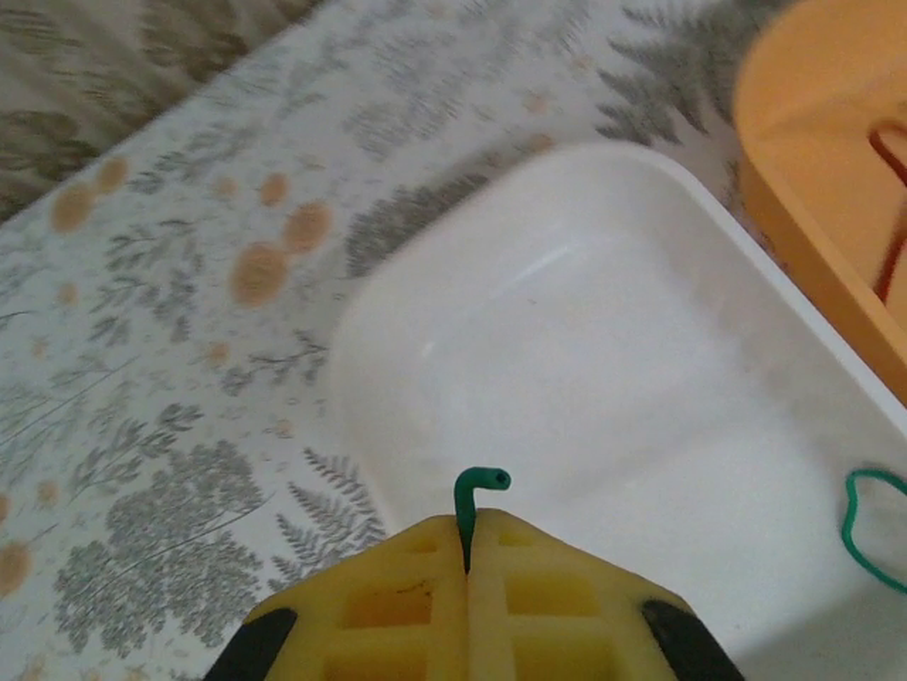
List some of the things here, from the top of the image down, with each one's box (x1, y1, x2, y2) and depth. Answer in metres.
- orange plastic tray: [736, 0, 907, 404], 0.234 m
- white plastic tray: [330, 143, 907, 680], 0.242 m

